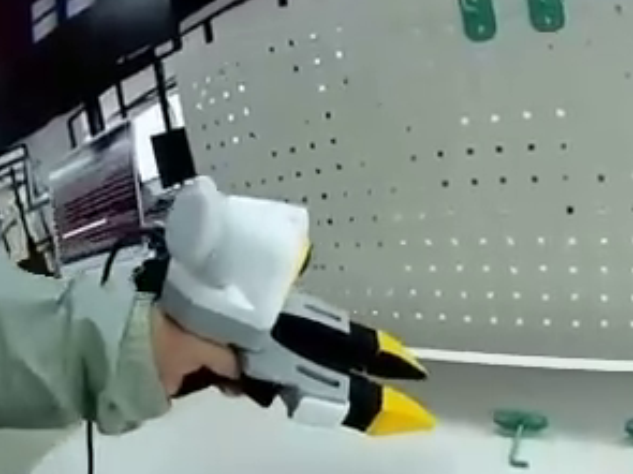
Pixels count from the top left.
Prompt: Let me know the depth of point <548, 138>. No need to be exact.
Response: Estimated at 12in.

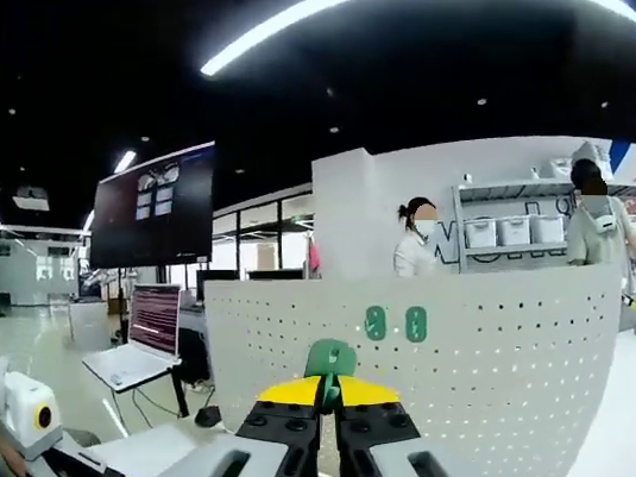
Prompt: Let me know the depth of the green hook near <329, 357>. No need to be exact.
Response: Estimated at 5in.

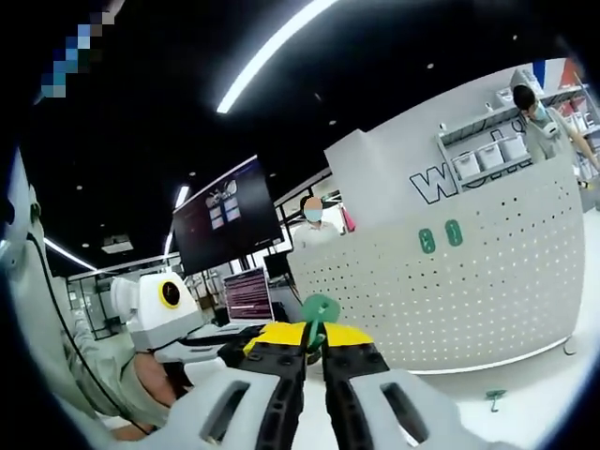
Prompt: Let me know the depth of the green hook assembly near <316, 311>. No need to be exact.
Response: Estimated at 5in.

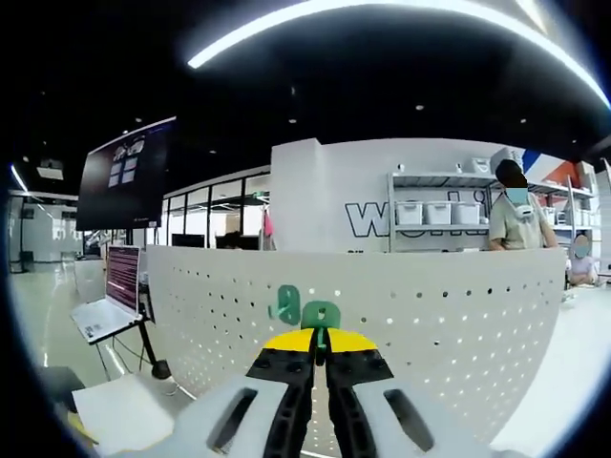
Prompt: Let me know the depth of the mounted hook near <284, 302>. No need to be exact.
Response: Estimated at 8in.

